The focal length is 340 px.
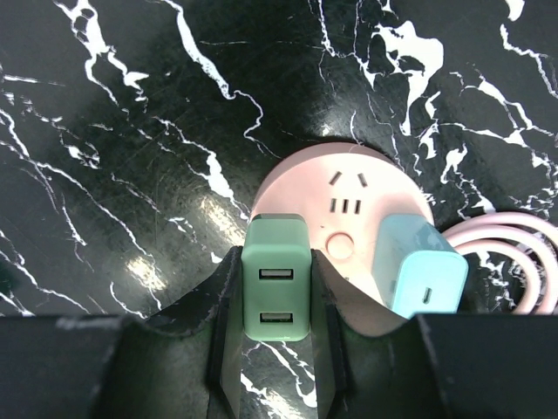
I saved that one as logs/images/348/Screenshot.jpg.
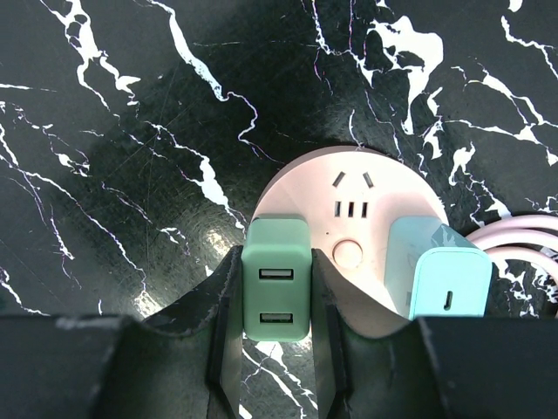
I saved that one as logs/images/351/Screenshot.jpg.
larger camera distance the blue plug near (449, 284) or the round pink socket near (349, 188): The round pink socket.
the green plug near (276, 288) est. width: 2 centimetres.
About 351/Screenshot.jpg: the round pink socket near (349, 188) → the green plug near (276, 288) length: 6 centimetres.
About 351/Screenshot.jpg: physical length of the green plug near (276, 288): 5 centimetres.
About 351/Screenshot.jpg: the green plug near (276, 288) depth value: 12 centimetres.
